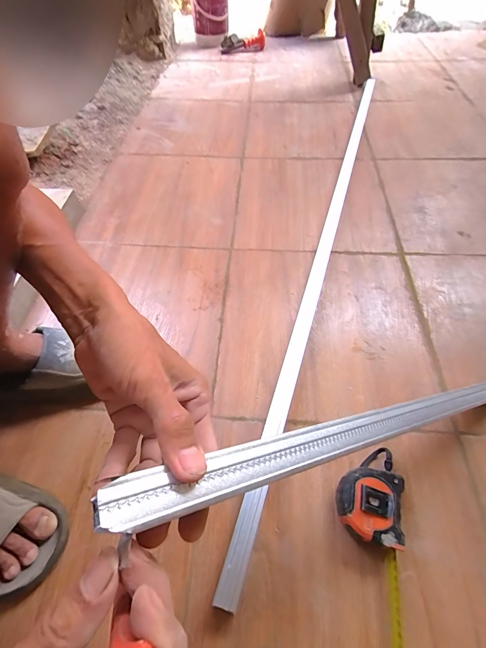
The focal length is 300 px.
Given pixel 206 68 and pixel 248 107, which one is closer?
pixel 248 107

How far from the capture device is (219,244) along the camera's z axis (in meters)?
0.73

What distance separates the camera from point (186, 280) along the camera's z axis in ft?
2.20

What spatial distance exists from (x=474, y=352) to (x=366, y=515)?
1.185 feet

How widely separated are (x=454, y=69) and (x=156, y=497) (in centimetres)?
189.3

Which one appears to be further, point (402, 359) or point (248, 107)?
point (248, 107)

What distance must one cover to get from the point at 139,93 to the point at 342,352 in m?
1.30

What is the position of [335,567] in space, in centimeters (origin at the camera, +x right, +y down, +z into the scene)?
(11.9, 31.3, 39.6)

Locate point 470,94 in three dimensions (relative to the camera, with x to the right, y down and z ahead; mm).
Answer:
(836, -846, 1116)

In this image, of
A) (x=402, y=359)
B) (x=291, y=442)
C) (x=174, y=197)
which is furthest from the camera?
(x=174, y=197)

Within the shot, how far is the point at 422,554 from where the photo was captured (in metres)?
0.40

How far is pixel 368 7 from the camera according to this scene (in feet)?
3.57

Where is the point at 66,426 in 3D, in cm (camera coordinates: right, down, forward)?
(-29.3, 17.0, 50.6)

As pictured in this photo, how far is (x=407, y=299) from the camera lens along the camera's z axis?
62.6 centimetres

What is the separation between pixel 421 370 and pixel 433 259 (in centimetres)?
28.9

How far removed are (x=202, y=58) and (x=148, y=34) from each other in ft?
0.81

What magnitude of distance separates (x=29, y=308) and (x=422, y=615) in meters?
0.80

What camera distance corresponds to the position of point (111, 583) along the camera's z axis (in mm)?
149

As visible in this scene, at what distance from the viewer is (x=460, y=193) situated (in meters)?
0.80

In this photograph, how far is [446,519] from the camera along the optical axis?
1.389 feet

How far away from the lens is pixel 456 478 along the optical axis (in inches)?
17.72

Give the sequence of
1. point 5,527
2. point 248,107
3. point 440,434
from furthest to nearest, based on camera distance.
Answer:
point 248,107 > point 440,434 > point 5,527

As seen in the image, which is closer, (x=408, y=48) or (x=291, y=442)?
(x=291, y=442)
